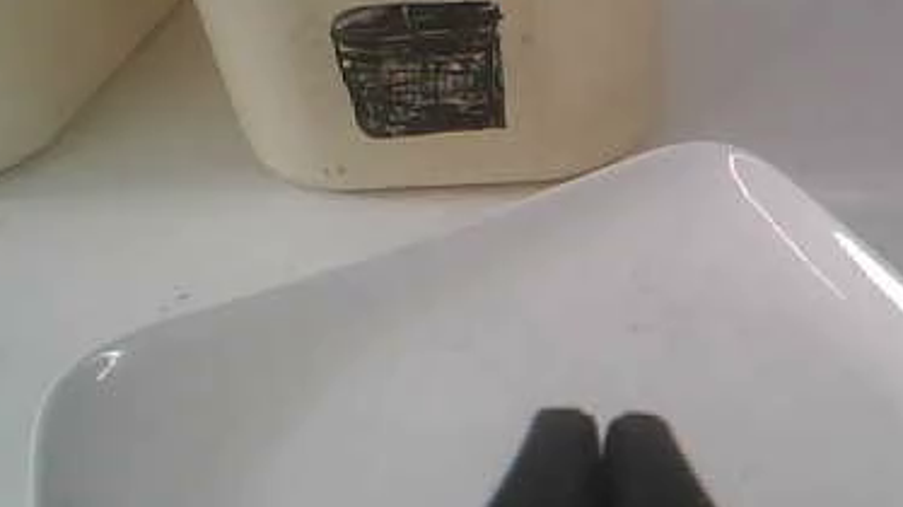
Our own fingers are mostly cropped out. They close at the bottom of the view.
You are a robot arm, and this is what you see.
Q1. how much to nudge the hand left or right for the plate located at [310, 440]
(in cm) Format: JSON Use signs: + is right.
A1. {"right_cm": -8}

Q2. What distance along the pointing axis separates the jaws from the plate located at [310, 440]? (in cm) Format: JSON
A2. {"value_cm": 18}

